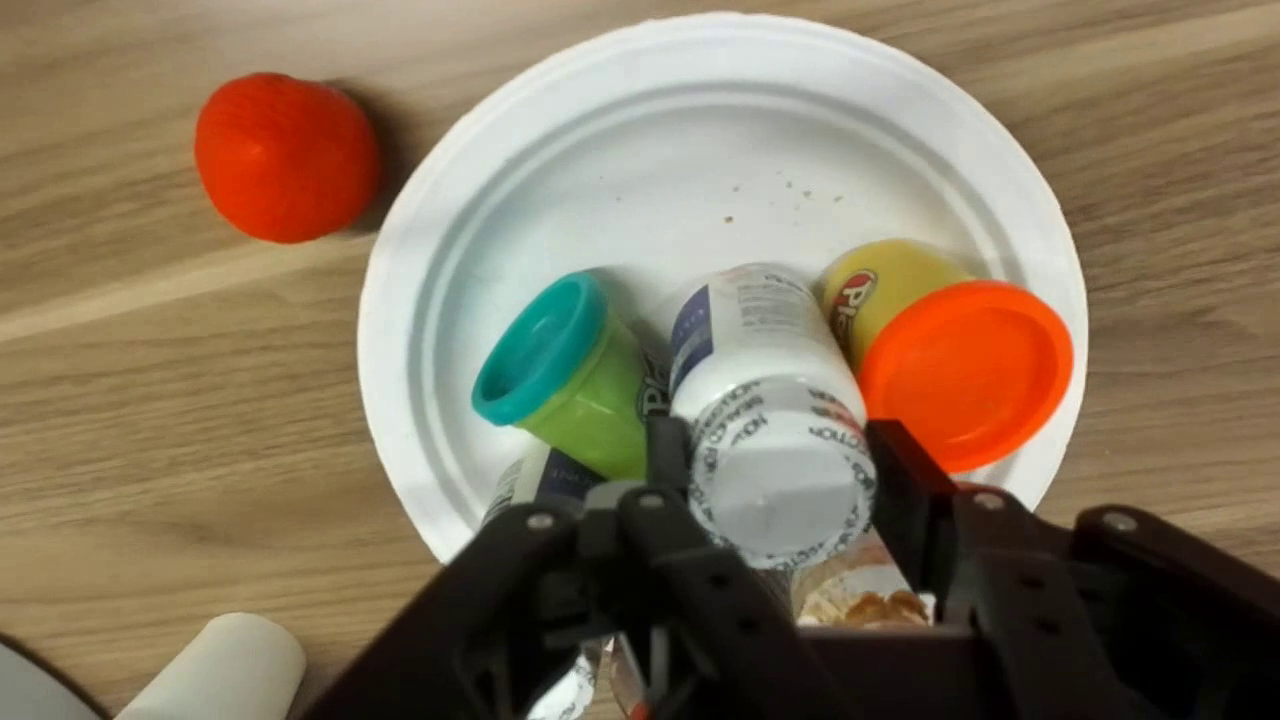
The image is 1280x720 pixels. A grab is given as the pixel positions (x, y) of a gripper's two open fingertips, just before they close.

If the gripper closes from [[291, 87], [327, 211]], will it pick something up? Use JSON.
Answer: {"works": false, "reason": "too_narrow"}

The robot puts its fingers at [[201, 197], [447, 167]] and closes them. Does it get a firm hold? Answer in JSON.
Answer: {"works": true}

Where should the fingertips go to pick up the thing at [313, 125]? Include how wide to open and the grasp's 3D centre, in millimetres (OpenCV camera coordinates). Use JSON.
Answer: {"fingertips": [[250, 26], [367, 259]], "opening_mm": 65, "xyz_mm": [-91, -59, 202]}

